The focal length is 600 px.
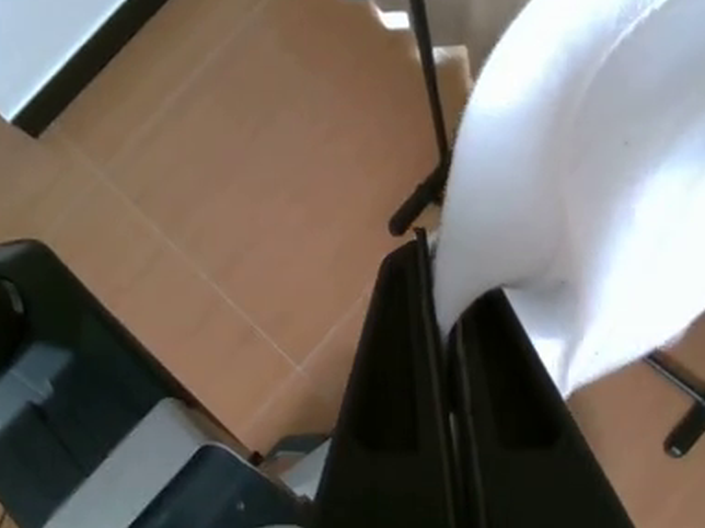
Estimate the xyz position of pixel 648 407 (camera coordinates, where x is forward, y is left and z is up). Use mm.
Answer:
(1157, -598, -289)

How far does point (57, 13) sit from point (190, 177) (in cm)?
58.0

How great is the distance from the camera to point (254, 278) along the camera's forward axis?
4.869 feet

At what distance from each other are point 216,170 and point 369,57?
50.2 centimetres

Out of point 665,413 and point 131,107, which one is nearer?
point 665,413

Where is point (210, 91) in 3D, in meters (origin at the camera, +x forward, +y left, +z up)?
(1.714, 0.388, 0.479)

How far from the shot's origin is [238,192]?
1579 mm

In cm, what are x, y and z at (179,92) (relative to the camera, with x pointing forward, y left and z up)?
(174.1, 48.1, 48.0)

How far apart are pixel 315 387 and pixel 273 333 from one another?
167mm

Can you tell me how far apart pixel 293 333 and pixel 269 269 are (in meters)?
0.178

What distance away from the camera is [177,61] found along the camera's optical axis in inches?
70.09

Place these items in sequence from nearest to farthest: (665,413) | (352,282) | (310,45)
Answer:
(665,413) → (352,282) → (310,45)

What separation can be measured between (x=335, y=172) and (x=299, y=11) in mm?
530

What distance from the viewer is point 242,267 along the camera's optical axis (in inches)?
59.17

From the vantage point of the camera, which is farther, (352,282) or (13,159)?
(13,159)

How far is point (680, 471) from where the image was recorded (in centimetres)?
110.4

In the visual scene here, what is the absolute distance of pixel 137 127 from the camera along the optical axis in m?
1.735

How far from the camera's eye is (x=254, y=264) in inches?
58.96

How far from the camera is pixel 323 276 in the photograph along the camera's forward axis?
4.720 feet

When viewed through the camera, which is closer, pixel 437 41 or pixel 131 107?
pixel 437 41

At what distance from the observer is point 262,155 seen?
1.598 meters

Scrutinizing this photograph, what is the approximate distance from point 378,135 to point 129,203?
69.3 centimetres

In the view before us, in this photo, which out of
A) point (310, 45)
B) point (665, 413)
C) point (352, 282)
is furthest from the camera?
point (310, 45)
